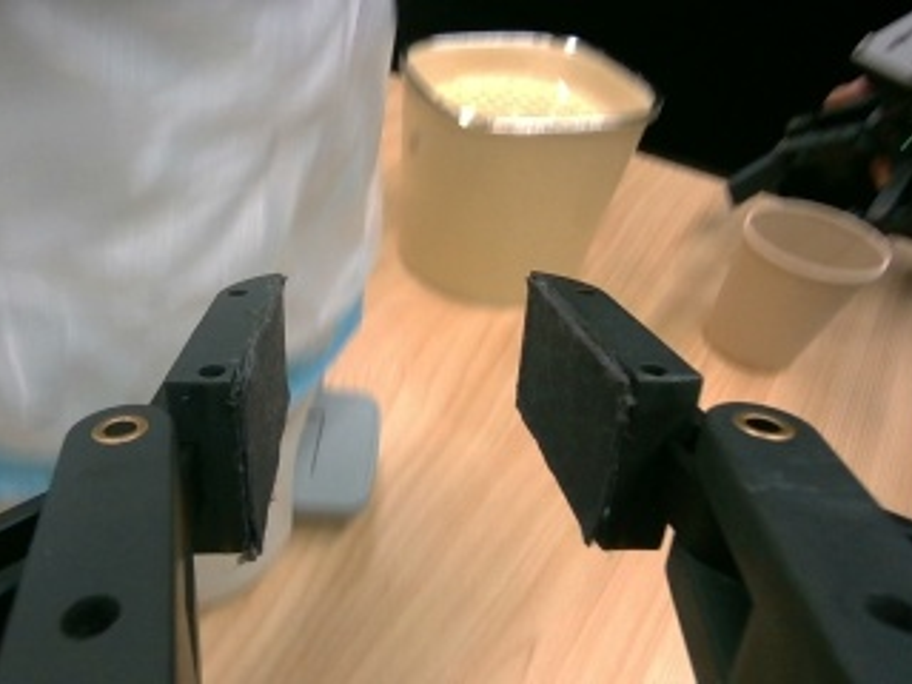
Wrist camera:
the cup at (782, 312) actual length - 3.9 inches
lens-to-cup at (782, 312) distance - 13.7 inches
